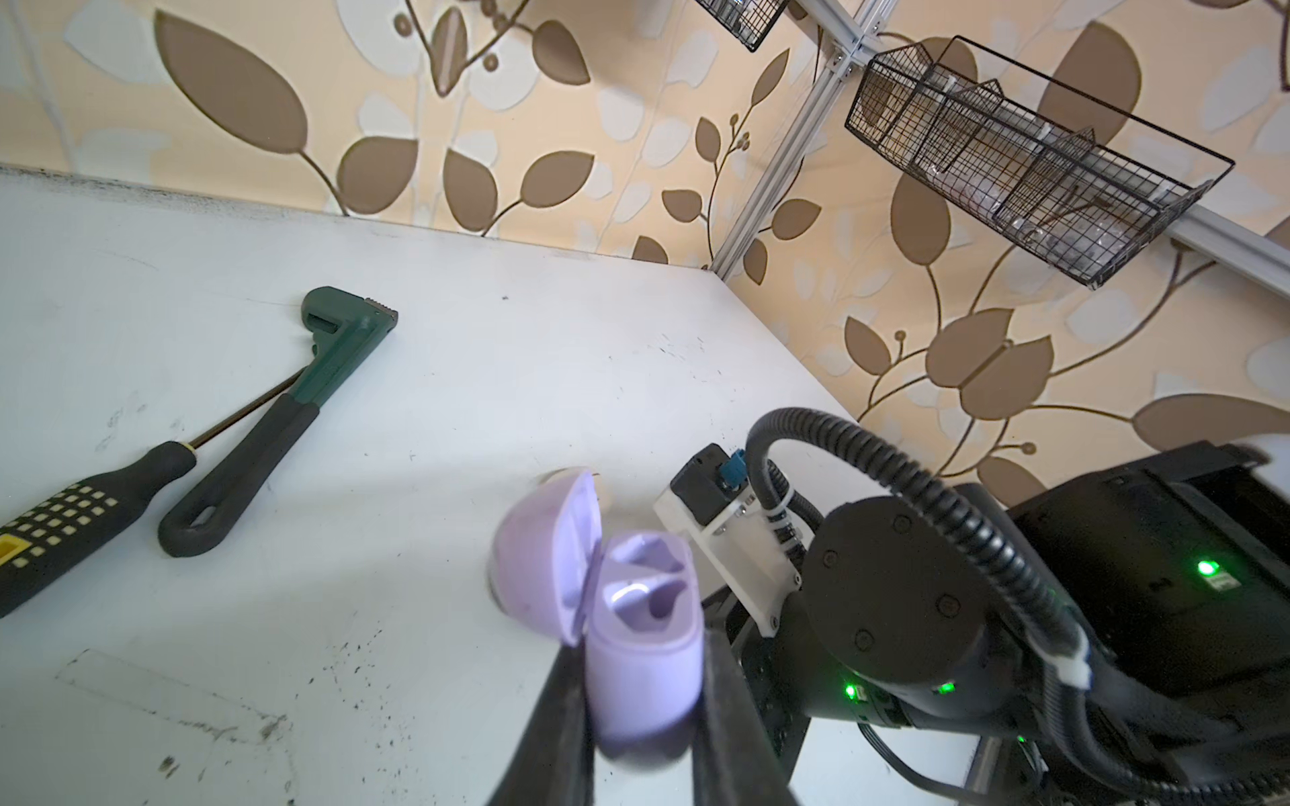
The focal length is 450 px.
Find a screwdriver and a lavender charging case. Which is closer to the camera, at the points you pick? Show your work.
Screwdriver: pixel (123, 488), depth ≈ 21.9 cm
Lavender charging case: pixel (544, 561), depth ≈ 7.4 cm
Depths: 7.4 < 21.9
Closer: lavender charging case
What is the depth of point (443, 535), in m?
0.30
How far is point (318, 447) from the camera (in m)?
0.30
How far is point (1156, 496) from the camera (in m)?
0.16
